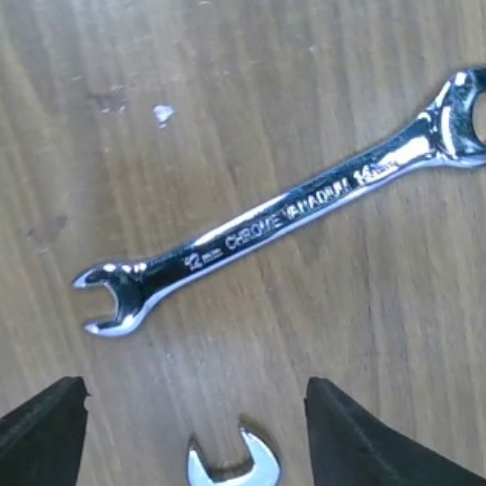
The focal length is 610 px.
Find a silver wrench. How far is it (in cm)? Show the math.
Position in the image: (438, 138)
Opposite edges: (113, 297), (472, 117)
Size in pixels = sqrt((472 - 113)^2 + (297 - 117)^2) = 402 px
True size ≈ 12.4 cm
Depth = focal length * true size / size in pixels = 610 * 12.4 / 402 = 18.8 cm
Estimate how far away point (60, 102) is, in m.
0.18
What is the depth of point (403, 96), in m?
0.18
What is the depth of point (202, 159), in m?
0.18
